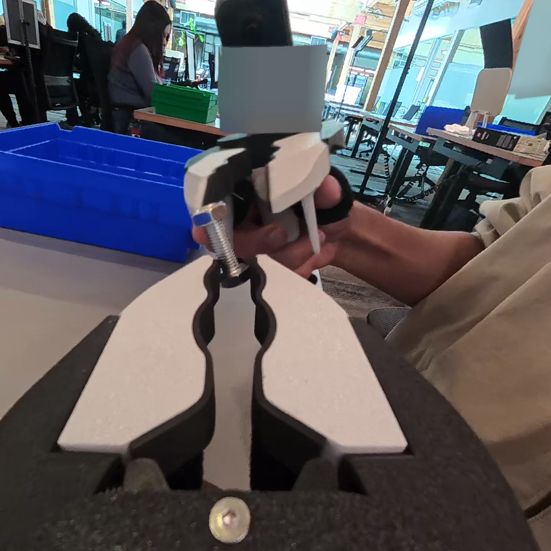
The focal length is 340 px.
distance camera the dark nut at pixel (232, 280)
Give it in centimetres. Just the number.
13.6
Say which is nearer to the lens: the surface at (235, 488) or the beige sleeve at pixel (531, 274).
surface at (235, 488)
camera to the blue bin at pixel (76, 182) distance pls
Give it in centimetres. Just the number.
36.1
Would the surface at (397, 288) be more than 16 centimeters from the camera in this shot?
yes
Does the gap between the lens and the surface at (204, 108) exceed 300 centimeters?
no
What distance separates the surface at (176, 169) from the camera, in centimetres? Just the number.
55.5
